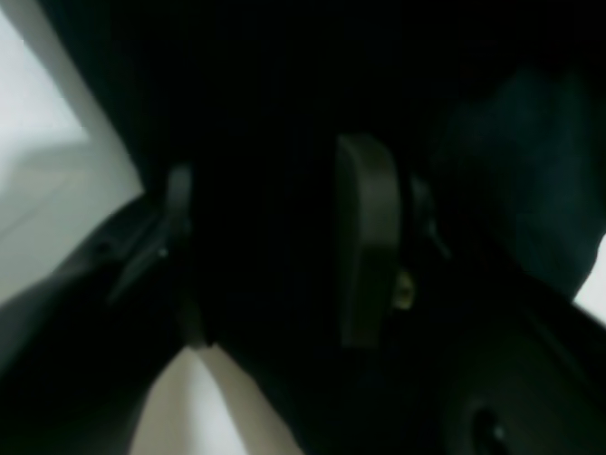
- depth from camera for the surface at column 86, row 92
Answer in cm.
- 11.1 centimetres.
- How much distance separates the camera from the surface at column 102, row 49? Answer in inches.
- 4.2 inches.
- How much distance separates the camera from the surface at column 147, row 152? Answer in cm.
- 11.4 centimetres.
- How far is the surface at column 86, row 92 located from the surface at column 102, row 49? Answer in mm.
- 11 millimetres.
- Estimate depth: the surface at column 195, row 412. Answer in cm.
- 13.4 centimetres.
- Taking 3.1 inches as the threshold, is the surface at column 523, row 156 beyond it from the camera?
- Yes.
